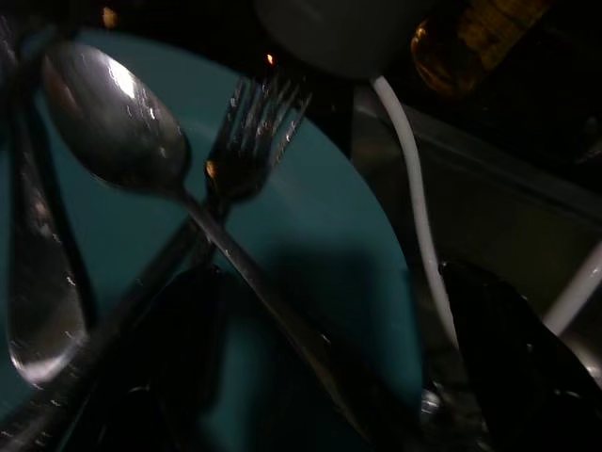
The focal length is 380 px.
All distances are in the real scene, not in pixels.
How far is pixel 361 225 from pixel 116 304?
0.100 metres

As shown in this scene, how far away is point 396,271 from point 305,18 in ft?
0.518

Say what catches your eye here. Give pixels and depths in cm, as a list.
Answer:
- fork [253, 132]: 16.3 cm
- spoon [122, 132]: 13.1 cm

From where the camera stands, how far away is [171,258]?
0.392 feet

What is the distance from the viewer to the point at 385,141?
0.929 feet

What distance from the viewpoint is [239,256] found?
127 mm

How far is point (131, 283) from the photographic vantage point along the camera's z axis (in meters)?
0.114

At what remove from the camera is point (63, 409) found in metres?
0.077

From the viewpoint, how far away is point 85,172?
0.128m

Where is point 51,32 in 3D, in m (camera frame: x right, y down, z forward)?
(-0.098, -0.073, 0.148)

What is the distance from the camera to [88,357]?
88 mm

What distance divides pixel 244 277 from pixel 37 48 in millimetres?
114

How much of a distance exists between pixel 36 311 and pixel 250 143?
9.6 centimetres

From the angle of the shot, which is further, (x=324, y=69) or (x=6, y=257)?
(x=324, y=69)

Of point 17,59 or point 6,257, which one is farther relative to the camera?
point 17,59

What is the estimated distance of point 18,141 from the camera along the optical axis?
0.417ft

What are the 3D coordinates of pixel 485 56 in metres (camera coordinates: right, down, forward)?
(0.132, -0.120, 0.282)

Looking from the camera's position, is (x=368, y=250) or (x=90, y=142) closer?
(x=90, y=142)
